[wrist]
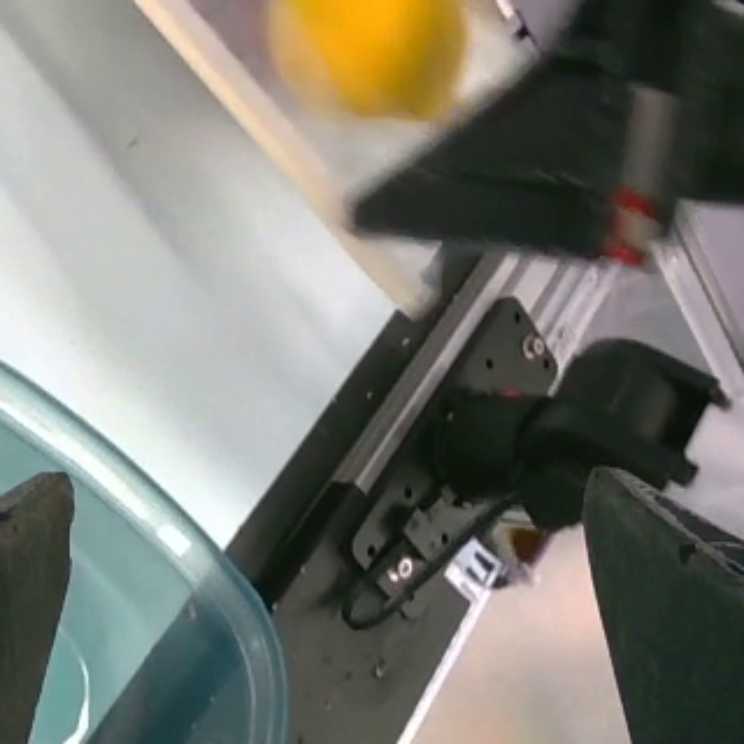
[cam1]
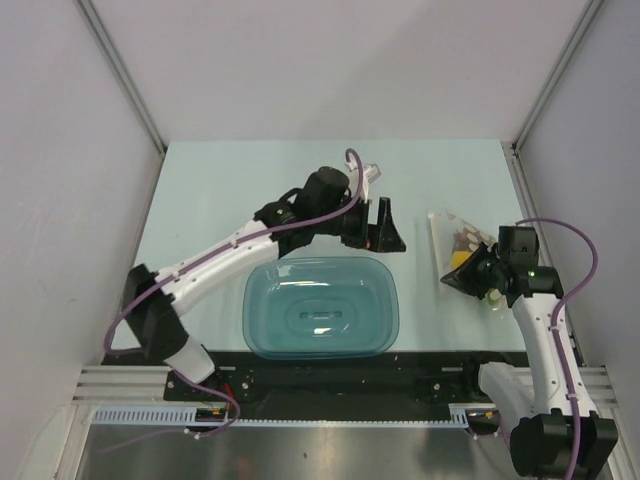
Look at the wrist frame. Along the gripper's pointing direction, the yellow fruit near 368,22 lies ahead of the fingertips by 20.4 cm.
